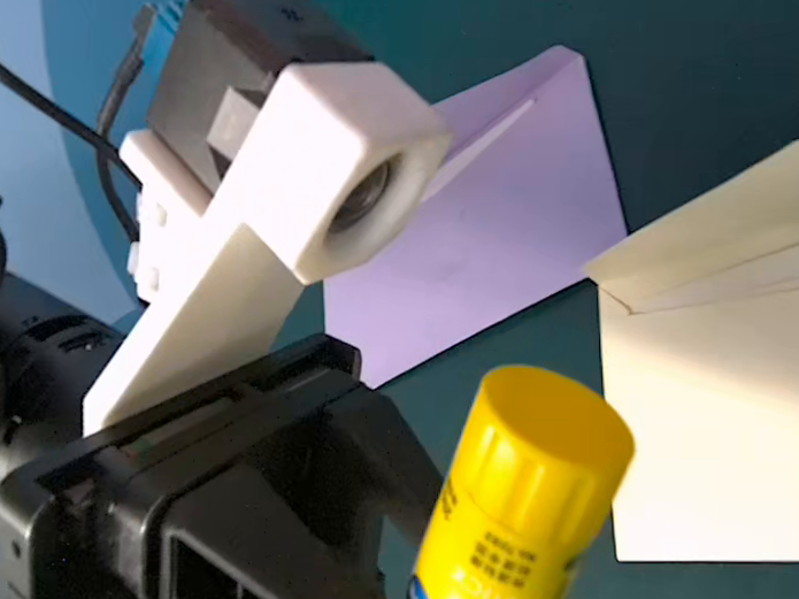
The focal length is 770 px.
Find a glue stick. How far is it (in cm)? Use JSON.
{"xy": [547, 445], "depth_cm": 11.2}
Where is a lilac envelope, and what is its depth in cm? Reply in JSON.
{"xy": [501, 239], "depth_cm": 40.4}
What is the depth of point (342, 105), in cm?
12.0
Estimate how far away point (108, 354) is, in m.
0.184
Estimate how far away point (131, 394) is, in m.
0.149
